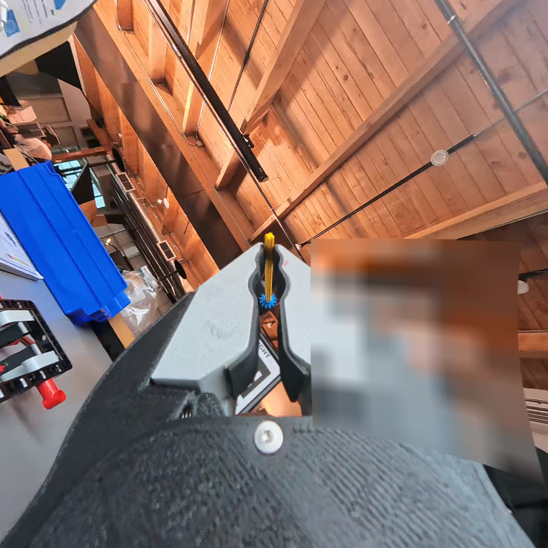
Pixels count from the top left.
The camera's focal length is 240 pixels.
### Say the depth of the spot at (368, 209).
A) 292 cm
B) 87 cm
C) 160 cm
A

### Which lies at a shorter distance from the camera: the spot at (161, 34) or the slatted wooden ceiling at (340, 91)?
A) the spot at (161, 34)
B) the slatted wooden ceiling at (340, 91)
B

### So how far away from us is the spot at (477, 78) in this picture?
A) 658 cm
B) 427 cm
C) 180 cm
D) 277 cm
C

